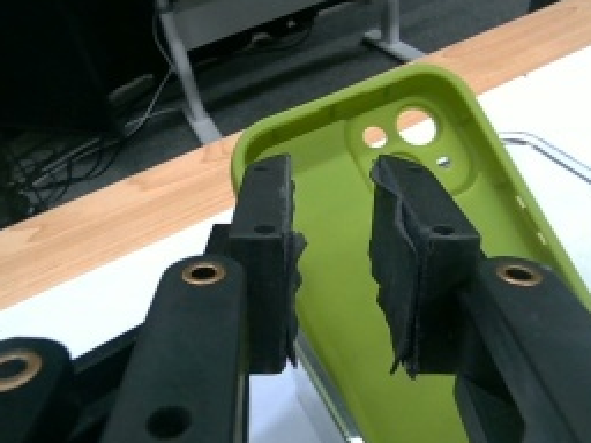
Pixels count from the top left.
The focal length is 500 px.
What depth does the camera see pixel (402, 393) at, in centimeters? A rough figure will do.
Roughly 13 centimeters.
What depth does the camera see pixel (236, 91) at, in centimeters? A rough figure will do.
Roughly 168 centimeters.
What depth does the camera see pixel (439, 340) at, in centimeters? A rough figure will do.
Roughly 8 centimeters.
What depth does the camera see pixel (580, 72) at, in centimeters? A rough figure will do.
Roughly 31 centimeters.
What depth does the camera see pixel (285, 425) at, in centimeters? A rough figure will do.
Roughly 18 centimeters.
